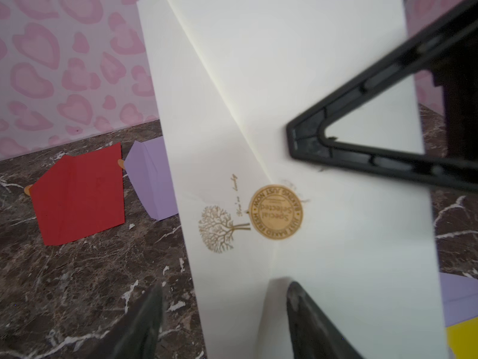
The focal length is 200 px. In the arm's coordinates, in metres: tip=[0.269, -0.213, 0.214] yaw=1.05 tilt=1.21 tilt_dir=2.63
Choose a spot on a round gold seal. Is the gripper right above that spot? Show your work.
Round gold seal: at (276, 211)
Going straight down, the gripper lands at: (223, 292)
Offset right in the image ≈ 0.025 m
Offset up in the image ≈ 0.026 m
Image right, in the arm's axes = (cos(yaw), sin(yaw)) = (cos(1.05), sin(1.05)) = (0.498, 0.867)
Image up, in the arm's axes = (-sin(yaw), cos(yaw)) = (-0.867, 0.498)
Move = offset right × image right + offset up × image up = 0.025 × (0.498, 0.867) + 0.026 × (-0.867, 0.498) = (-0.010, 0.035) m
New position = tip + move = (0.269, -0.213) + (-0.010, 0.035) = (0.259, -0.178) m
Distance to move = √((-0.010)² + 0.035²) = 0.036 m
Lined up (within 0.02 m)? 0.036 ≥ 0.02, so no
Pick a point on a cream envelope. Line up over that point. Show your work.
Cream envelope: at (246, 59)
Going straight down, the gripper lands at: (223, 292)
Offset right in the image ≈ 0.010 m
Offset up in the image ≈ 0.073 m
Image right, in the arm's axes = (cos(yaw), sin(yaw)) = (cos(1.05), sin(1.05)) = (0.498, 0.867)
Image up, in the arm's axes = (-sin(yaw), cos(yaw)) = (-0.867, 0.498)
Move = offset right × image right + offset up × image up = 0.010 × (0.498, 0.867) + 0.073 × (-0.867, 0.498) = (-0.058, 0.045) m
New position = tip + move = (0.269, -0.213) + (-0.058, 0.045) = (0.211, -0.168) m
Distance to move = √((-0.058)² + 0.045²) = 0.073 m
Lined up already (within 0.02 m)? 0.073 ≥ 0.02, so no
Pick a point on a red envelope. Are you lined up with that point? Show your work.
Red envelope: at (77, 195)
Going straight down, the gripper lands at: (223, 292)
Offset right in the image ≈ -0.288 m
Offset up in the image ≈ 0.216 m
Image right, in the arm's axes = (cos(yaw), sin(yaw)) = (cos(1.05), sin(1.05)) = (0.498, 0.867)
Image up, in the arm's axes = (-sin(yaw), cos(yaw)) = (-0.867, 0.498)
Move = offset right × image right + offset up × image up = -0.288 × (0.498, 0.867) + 0.216 × (-0.867, 0.498) = (-0.331, -0.142) m
New position = tip + move = (0.269, -0.213) + (-0.331, -0.142) = (-0.062, -0.355) m
Distance to move = √((-0.331)² + (-0.142)²) = 0.360 m
Lined up (within 0.02 m)? 0.360 ≥ 0.02, so no
